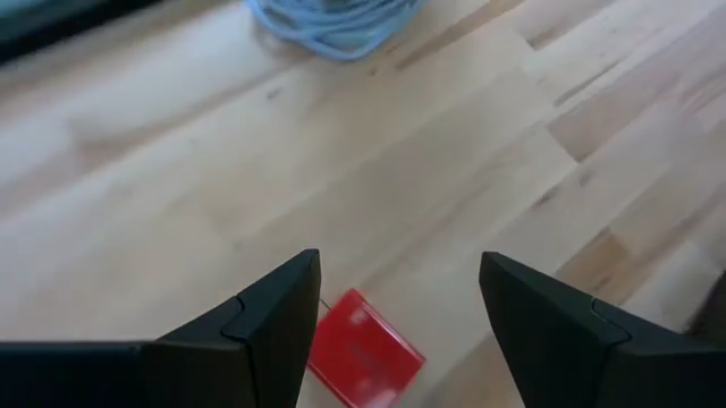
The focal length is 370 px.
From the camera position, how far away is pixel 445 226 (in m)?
0.251

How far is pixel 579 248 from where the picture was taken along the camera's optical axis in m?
0.259

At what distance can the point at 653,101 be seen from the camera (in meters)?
0.308

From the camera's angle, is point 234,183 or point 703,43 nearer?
point 234,183

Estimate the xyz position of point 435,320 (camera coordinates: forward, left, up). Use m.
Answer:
(0.232, -0.044, -0.071)

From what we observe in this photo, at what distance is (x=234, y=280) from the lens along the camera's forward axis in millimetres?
223

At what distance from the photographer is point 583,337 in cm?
6.2

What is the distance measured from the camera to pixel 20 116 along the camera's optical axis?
0.774 feet

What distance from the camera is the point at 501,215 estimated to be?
25.9cm

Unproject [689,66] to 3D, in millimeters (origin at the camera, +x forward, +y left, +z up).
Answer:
(326, -290, 126)

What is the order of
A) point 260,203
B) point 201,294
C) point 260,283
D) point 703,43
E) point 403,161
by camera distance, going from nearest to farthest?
point 260,283, point 201,294, point 260,203, point 403,161, point 703,43

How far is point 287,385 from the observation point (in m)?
0.078

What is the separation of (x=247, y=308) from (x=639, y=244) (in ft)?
0.972

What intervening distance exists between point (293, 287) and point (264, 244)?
160 millimetres

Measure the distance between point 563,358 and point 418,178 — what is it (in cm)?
19.8

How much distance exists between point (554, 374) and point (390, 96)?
237mm

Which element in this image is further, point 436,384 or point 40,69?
point 40,69
